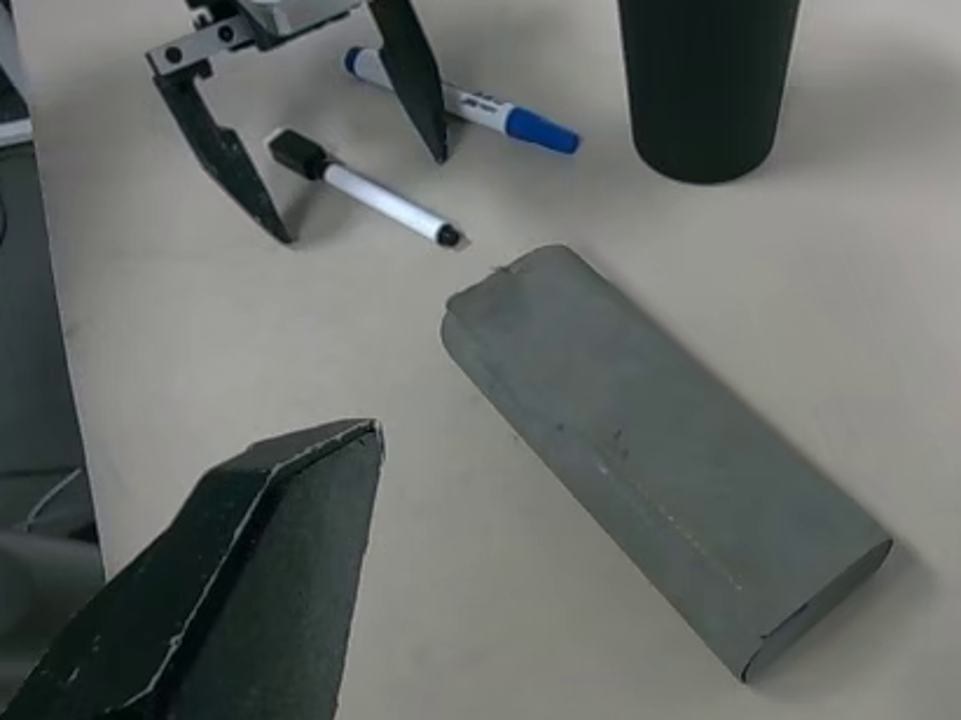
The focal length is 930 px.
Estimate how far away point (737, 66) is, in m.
0.33
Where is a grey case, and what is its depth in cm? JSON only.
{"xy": [735, 524], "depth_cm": 25.6}
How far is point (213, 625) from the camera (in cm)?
6.4
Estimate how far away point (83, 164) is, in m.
0.42
